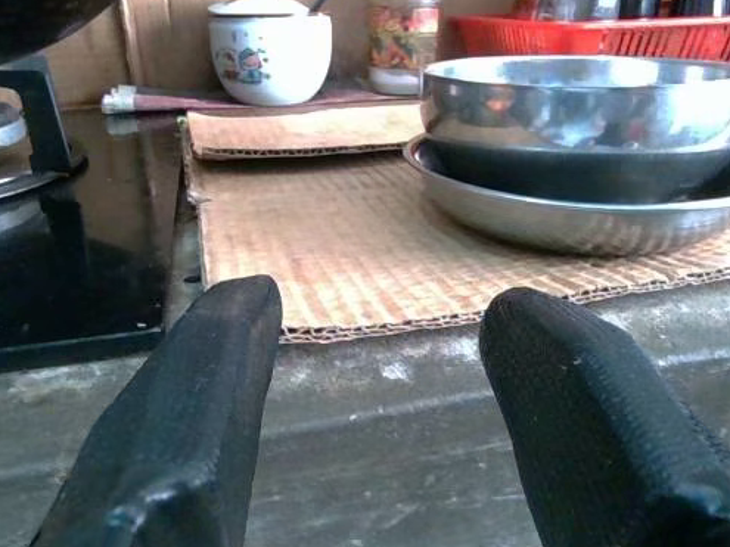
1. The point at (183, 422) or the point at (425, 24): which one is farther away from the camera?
The point at (425, 24)
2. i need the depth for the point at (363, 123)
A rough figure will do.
~44 centimeters
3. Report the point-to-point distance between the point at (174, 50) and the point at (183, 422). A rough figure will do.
~64 centimeters
